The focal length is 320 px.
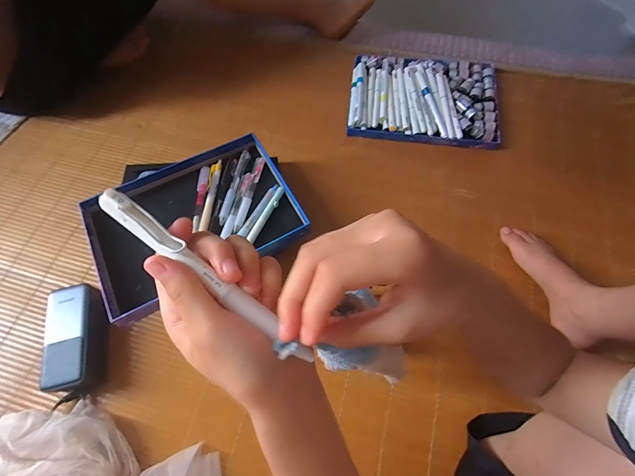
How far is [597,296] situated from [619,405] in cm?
23.5

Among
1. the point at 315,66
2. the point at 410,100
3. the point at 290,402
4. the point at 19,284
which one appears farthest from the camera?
the point at 315,66

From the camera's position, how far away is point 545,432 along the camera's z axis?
0.29 metres

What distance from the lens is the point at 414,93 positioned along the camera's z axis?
1.943 feet

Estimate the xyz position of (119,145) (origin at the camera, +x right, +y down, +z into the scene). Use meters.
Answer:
(-0.365, -0.171, 0.590)

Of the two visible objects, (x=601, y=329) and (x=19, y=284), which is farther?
(x=19, y=284)

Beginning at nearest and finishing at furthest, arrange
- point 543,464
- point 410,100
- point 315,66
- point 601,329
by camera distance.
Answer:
point 543,464 → point 601,329 → point 410,100 → point 315,66

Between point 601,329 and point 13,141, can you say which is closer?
point 601,329

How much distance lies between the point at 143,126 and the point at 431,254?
2.109 feet

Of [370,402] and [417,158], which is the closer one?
[370,402]

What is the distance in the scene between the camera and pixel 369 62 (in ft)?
2.07

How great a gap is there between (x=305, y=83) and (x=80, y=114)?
45.4 cm

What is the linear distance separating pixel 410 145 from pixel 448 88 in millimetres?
137

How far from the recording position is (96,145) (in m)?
0.59

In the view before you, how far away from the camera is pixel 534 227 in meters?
0.51

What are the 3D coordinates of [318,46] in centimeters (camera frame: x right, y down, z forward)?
(0.2, -42.2, 70.5)

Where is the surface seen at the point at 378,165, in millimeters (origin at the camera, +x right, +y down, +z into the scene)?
(109, -129, 567)

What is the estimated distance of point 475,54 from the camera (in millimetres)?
668

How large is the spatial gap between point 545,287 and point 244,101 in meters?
0.60

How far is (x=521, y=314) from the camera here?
0.747ft

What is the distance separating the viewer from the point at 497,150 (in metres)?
0.56

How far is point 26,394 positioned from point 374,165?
0.60 metres

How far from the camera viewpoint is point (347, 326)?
0.15m
